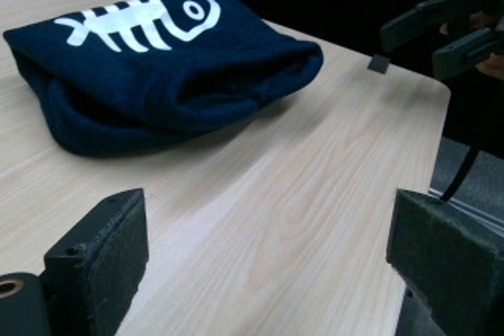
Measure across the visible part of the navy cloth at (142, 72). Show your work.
Physical size: about 19.6 cm
Endpoints: (38, 96), (294, 39)
Size in the image = sqrt((294 - 38)^2 + (96 - 39)^2) = 262 px
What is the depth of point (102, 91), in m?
0.20
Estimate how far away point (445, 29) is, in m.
0.33
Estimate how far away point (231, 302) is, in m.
0.16
